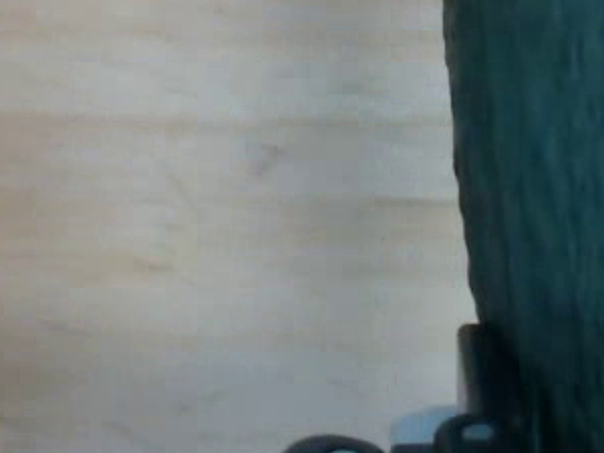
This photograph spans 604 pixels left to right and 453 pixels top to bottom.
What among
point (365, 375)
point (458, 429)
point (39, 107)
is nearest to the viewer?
point (458, 429)

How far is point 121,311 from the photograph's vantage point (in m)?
0.367

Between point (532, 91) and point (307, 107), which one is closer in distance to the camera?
point (532, 91)

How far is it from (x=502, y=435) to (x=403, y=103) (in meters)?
0.232

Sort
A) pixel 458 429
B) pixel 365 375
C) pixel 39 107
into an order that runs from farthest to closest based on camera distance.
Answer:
1. pixel 39 107
2. pixel 365 375
3. pixel 458 429

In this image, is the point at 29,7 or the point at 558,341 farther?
the point at 29,7

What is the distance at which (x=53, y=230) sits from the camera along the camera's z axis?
1.234ft

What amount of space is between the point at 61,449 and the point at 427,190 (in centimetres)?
13.1

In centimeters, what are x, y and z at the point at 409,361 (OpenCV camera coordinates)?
(3.1, 3.9, 35.0)

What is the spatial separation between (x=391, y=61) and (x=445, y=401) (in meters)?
0.105

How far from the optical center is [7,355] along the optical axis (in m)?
0.370

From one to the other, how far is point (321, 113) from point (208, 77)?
3.7 cm

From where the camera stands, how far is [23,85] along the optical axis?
0.388m

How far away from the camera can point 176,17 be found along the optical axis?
1.263 ft

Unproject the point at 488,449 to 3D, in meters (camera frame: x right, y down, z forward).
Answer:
(0.021, 0.026, 0.139)

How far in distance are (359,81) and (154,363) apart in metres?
0.105

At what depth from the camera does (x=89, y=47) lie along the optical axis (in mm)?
388

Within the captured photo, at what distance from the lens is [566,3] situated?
17.1 centimetres

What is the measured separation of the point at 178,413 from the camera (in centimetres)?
35.7

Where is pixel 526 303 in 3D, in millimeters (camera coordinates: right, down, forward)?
(33, 11, 179)

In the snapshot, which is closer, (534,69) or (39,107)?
(534,69)

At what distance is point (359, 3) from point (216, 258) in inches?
3.56

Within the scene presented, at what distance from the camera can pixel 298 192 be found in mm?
366
